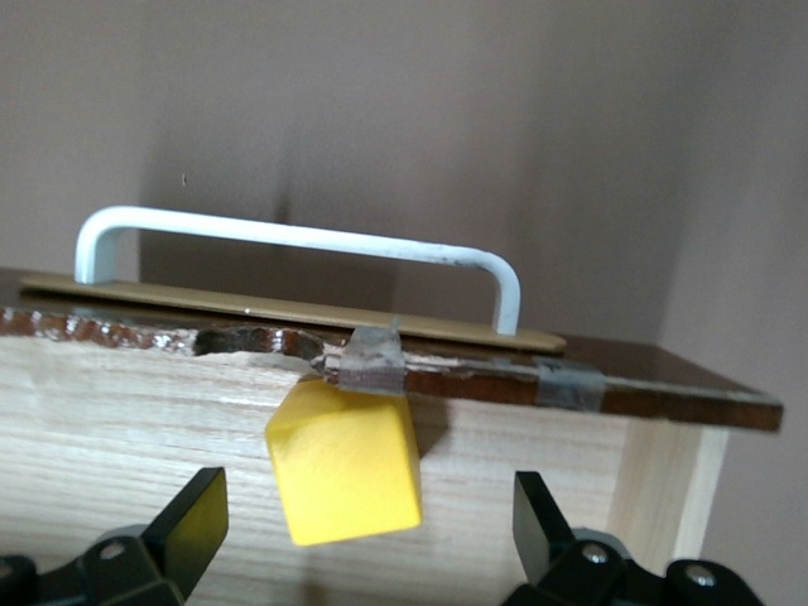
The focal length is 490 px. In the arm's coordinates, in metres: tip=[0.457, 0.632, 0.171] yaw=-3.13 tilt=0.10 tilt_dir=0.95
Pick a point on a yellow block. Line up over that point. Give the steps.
Yellow block: pixel (344, 451)
Where the gripper would land: (378, 463)
Error right in the image ≈ -0.013 m
Error up in the image ≈ 0.004 m
Image right, in the arm's axes = (cos(yaw), sin(yaw)) = (cos(-3.13), sin(-3.13)) = (-1.000, -0.012)
Image up, in the arm's axes = (-sin(yaw), cos(yaw)) = (0.012, -1.000)
Move = error right · image right + error up · image up = -0.013 · (-1.000, -0.012) + 0.004 · (0.012, -1.000) = (0.013, -0.004) m
Goal = tip + move = (0.457, 0.632) + (0.013, -0.004) = (0.470, 0.628) m
Length of the move = √(0.013² + (-0.004)²) = 0.014 m
Already lined up (within 0.02 m)? 0.014 < 0.02, so yes
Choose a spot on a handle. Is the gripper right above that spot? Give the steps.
Handle: pixel (99, 232)
Where the gripper would land: (378, 463)
Error right in the image ≈ -0.106 m
Error up in the image ≈ 0.082 m
Image right, in the arm's axes = (cos(yaw), sin(yaw)) = (cos(-3.13), sin(-3.13)) = (-1.000, -0.012)
Image up, in the arm's axes = (-sin(yaw), cos(yaw)) = (0.012, -1.000)
Move = error right · image right + error up · image up = -0.106 · (-1.000, -0.012) + 0.082 · (0.012, -1.000) = (0.107, -0.081) m
Goal = tip + move = (0.457, 0.632) + (0.107, -0.081) = (0.564, 0.551) m
Length of the move = √(0.107² + (-0.081)²) = 0.134 m
Lined up (within 0.02 m)? 0.134 ≥ 0.02, so no
